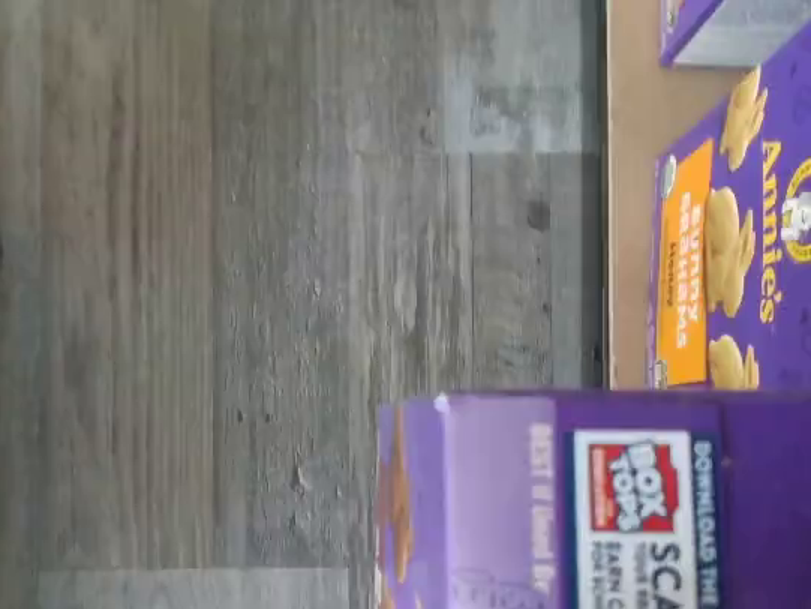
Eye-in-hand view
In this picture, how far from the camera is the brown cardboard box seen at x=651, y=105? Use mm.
About 474 millimeters.
